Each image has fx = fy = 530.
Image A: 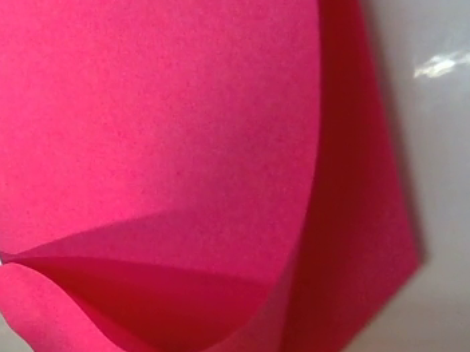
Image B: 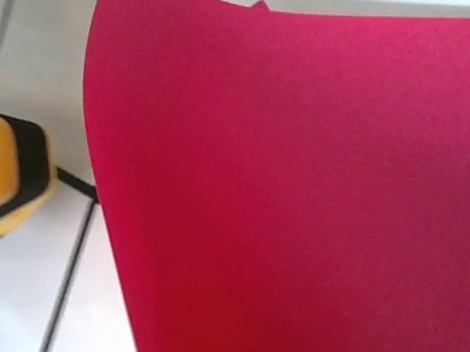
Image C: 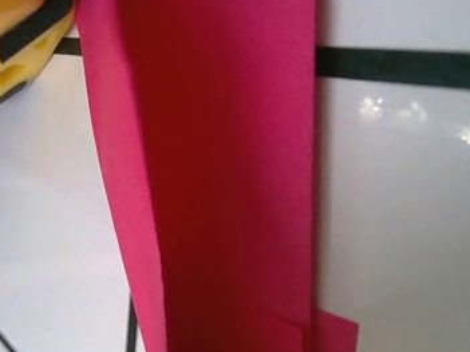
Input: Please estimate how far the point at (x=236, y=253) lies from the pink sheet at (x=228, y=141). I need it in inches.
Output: 0.7 inches
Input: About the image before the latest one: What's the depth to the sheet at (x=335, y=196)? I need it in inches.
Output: 4.1 inches
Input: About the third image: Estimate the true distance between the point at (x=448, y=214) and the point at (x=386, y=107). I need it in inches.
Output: 0.6 inches
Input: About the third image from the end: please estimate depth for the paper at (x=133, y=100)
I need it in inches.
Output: 2.9 inches
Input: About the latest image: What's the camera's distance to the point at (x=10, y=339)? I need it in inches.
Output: 6.6 inches
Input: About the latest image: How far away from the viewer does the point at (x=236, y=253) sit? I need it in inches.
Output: 3.4 inches
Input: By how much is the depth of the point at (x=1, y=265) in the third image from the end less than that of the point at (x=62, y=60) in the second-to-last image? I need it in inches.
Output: 2.8 inches
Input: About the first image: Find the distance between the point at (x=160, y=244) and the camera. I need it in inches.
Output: 3.2 inches
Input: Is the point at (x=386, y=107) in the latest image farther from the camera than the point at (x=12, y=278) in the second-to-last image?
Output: nope
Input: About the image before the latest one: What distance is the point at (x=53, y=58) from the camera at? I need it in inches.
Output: 7.4 inches
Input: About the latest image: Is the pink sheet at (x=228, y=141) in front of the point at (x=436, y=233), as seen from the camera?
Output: nope
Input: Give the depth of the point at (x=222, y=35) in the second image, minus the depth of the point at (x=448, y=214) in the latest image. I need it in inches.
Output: 2.4 inches
